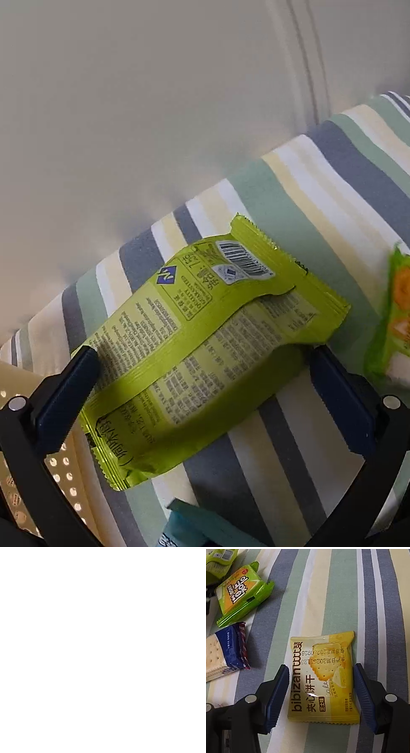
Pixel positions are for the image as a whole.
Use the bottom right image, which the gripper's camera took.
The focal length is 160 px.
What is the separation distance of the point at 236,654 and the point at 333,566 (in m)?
0.14

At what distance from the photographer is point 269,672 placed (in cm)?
14.1

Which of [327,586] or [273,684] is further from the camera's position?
[327,586]

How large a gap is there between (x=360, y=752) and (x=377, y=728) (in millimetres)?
51

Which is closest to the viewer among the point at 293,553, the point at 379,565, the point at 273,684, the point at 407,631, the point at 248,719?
the point at 248,719

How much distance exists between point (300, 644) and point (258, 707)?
6.9 cm

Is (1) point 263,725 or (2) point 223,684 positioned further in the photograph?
(2) point 223,684

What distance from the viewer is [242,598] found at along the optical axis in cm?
14.7

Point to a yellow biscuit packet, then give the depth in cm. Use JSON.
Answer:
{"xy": [324, 679], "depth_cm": 11.6}

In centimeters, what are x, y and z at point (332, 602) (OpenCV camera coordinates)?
(2.4, -4.7, 14.8)

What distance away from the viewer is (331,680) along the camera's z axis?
0.11 metres

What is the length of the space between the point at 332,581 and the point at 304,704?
123 mm

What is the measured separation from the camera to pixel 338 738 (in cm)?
10.7

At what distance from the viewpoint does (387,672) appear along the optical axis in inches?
4.54

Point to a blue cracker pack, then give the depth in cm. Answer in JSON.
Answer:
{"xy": [209, 655], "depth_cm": 14.3}

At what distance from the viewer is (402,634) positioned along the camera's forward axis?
121 millimetres

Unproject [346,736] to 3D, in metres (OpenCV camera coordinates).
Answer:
(0.027, 0.065, 0.106)

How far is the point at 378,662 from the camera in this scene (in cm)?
12.0

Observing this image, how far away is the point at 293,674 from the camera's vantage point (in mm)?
125
